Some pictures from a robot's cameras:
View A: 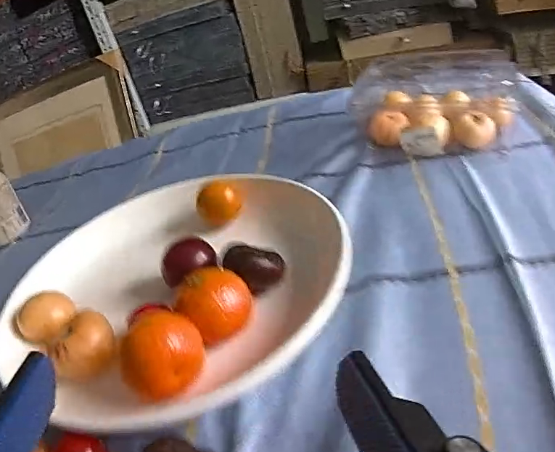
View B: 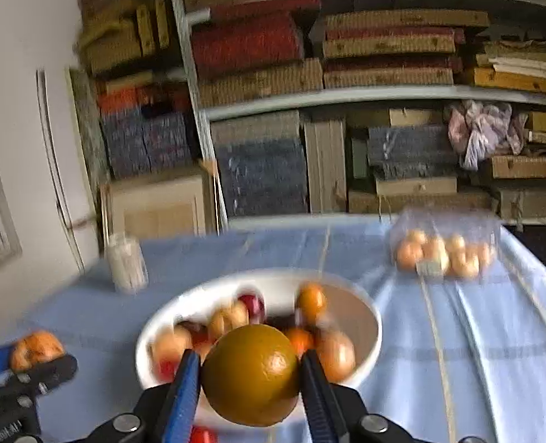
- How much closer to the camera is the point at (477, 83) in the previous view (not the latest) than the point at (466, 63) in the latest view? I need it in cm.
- 80.3 cm
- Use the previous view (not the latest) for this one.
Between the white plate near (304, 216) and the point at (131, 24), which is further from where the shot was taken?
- The point at (131, 24)
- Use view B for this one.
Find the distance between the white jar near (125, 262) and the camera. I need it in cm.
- About 53.7 cm
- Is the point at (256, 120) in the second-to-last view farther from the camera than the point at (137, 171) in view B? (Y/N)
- N
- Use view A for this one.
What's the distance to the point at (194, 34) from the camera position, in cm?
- About 128.8 cm
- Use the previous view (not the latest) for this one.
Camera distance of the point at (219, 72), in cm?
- About 135.3 cm
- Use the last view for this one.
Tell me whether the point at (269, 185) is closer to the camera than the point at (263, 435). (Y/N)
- N
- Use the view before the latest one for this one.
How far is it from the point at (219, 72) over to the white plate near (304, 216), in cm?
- About 114.8 cm
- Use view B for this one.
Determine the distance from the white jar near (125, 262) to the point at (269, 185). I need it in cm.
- About 101.7 cm
